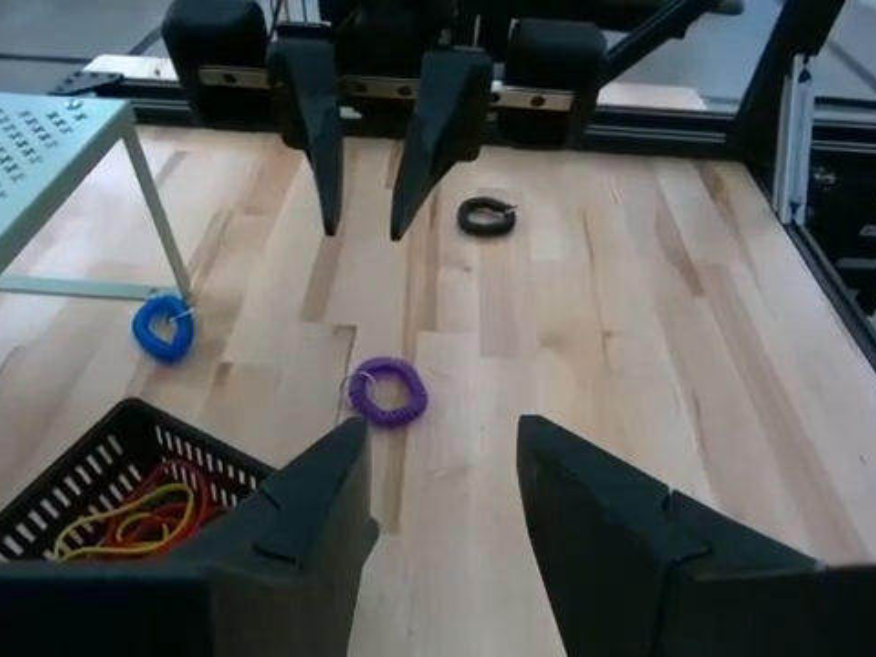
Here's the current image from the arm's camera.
need width of the purple coil
Measure in centimetres. Spell it out.
Answer: five centimetres
In this image, which is closer: the purple coil or the black basket @ [137, 438]?
Answer: the black basket
